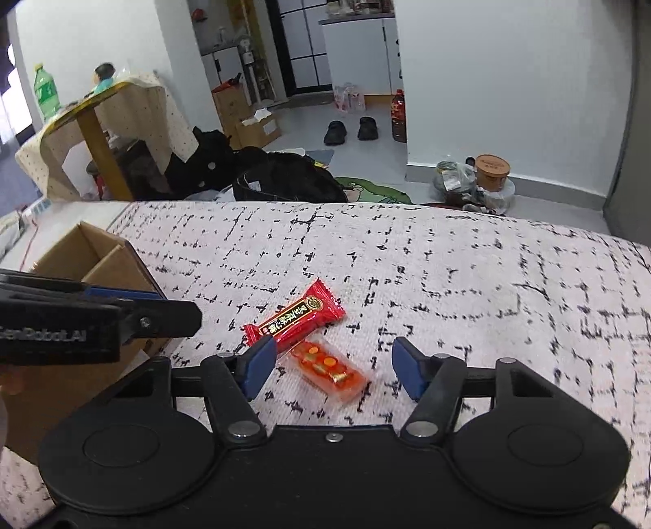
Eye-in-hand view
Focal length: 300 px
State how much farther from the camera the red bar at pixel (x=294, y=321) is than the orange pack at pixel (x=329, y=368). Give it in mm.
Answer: 40 mm.
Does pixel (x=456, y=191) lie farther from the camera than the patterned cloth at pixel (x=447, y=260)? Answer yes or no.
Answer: Yes.
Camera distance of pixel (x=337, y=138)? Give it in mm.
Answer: 1621 mm.
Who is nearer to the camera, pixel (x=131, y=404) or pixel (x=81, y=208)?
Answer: Pixel (x=131, y=404).
